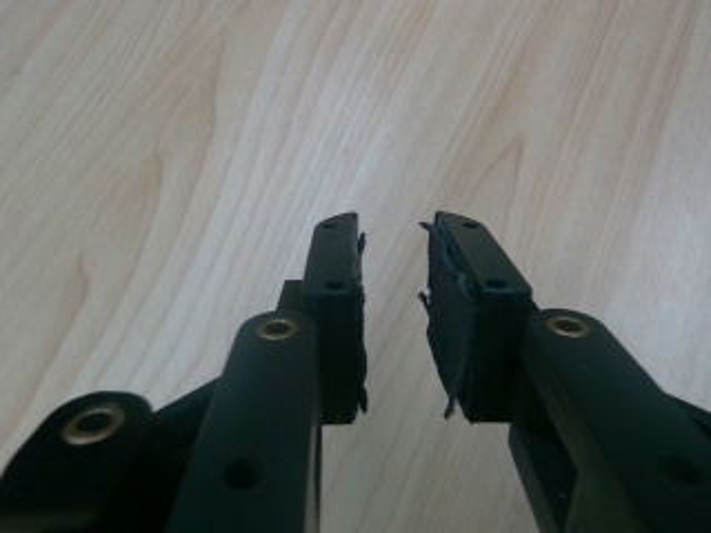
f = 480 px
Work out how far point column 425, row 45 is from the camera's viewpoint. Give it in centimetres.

18.9

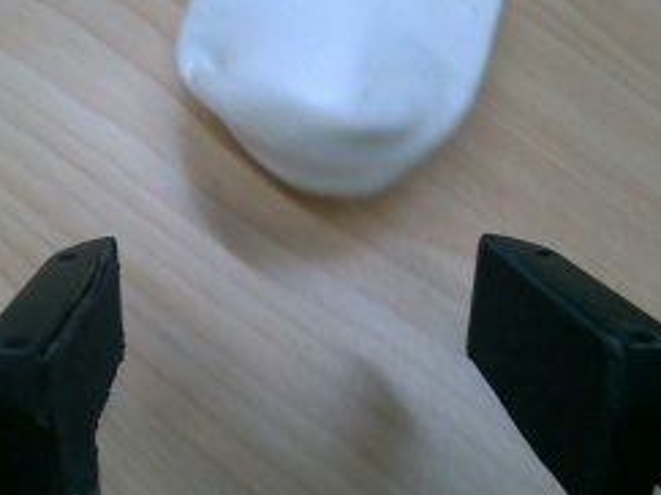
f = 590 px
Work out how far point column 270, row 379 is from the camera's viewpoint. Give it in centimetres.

12.0

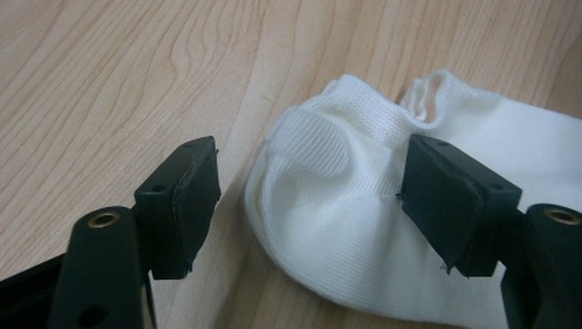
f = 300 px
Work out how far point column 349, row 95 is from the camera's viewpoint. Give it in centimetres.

10.6

